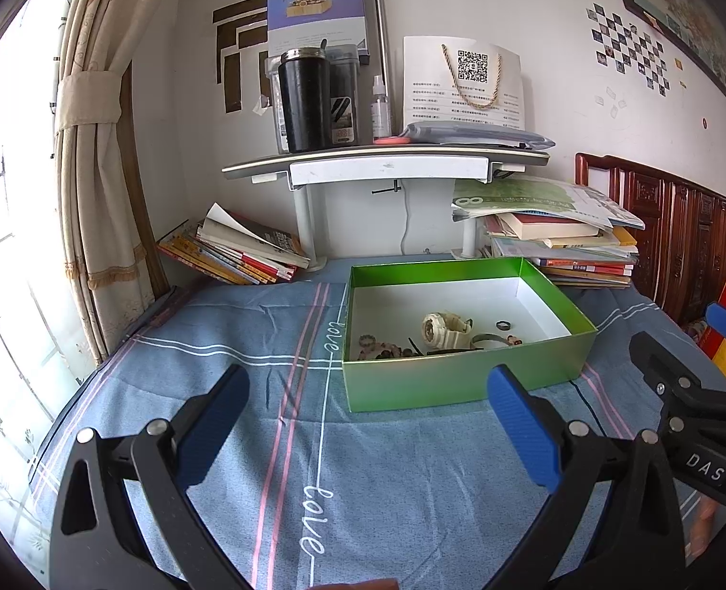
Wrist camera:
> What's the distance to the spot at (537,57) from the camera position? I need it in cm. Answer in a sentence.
The spot at (537,57) lies at roughly 42.7 cm from the camera.
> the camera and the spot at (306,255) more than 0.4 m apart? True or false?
true
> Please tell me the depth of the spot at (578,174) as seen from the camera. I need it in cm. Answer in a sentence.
Relative to the camera, the spot at (578,174) sits at a depth of 54.9 cm.
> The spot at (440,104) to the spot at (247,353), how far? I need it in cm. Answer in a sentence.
From the spot at (440,104) to the spot at (247,353) it is 50.4 cm.
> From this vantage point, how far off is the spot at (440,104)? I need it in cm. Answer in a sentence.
The depth of the spot at (440,104) is 41.7 cm.
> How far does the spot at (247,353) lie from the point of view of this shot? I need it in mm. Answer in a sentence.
The range from the camera to the spot at (247,353) is 384 mm.
